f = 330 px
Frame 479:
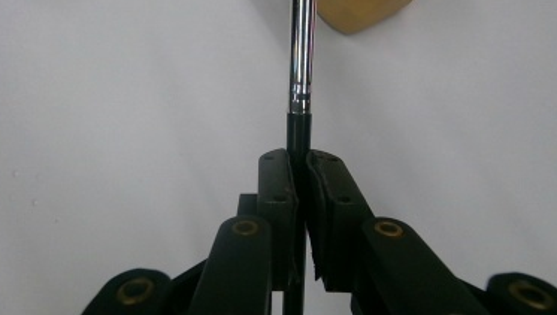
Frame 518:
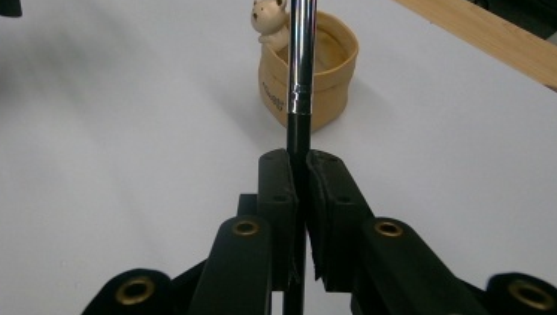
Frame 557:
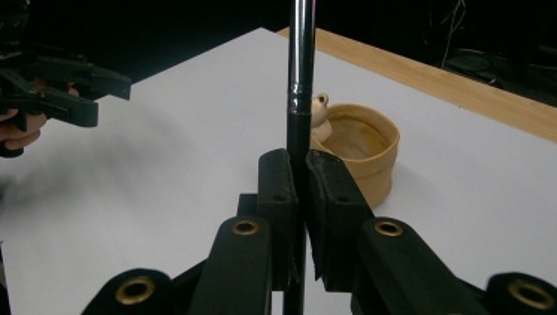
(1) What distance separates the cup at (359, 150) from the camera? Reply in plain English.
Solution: The distance between the camera and the cup at (359, 150) comes out to 0.314 m.
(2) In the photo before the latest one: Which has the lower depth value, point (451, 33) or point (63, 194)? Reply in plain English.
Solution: Depth-wise, of point (451, 33) and point (63, 194), the nearer is point (63, 194).
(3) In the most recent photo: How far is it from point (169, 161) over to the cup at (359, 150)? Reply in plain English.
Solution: distance from point (169, 161) to the cup at (359, 150) is roughly 0.219 m
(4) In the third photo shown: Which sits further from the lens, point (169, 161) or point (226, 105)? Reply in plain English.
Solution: Given point (226, 105) and point (169, 161), the farther one from the lens is point (226, 105).
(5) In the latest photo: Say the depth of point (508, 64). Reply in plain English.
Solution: Looking through the camera, point (508, 64) is about 1.709 m away.
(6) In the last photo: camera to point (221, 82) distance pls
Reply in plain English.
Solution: The scene depth at point (221, 82) is 0.506 m.
